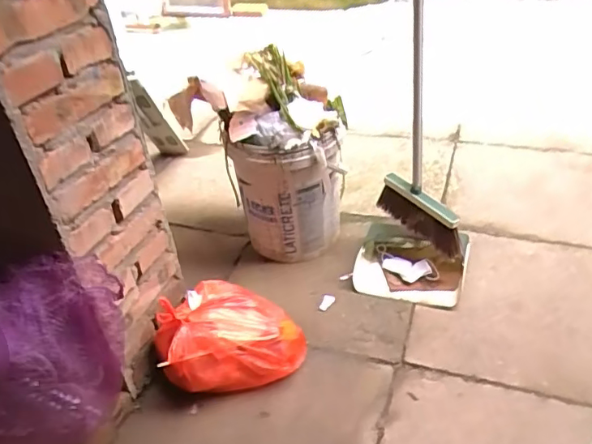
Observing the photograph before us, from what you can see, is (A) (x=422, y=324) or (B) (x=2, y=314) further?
(A) (x=422, y=324)

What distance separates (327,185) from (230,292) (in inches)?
16.37

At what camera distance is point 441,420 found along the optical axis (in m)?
1.035

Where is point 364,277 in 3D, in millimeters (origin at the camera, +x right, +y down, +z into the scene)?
(181, 147, 1372)

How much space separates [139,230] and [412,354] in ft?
2.140

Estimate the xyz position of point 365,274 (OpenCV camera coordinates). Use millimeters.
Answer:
(184, 139, 1381)

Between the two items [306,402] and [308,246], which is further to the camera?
[308,246]

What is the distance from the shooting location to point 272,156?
1250mm

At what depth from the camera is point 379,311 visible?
1292mm

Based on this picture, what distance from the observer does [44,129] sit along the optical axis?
0.785 m

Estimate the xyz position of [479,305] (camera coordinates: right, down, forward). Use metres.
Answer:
(0.449, 0.205, 1.270)

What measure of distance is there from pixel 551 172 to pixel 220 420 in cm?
131.0

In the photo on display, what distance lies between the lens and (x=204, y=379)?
105.4 cm

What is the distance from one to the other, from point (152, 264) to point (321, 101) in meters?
0.604

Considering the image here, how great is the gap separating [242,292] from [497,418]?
58.5 centimetres

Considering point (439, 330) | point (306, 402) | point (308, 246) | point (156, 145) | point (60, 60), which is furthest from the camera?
point (156, 145)

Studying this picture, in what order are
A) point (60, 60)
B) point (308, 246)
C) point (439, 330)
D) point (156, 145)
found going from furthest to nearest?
point (156, 145) > point (308, 246) > point (439, 330) > point (60, 60)

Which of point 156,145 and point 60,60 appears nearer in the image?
point 60,60

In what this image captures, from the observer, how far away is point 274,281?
141.2 centimetres

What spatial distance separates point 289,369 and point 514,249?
73.2 centimetres

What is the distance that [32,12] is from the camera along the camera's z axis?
0.742 metres

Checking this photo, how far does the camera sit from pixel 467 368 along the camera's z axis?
113.4 centimetres

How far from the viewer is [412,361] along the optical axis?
115.7 centimetres
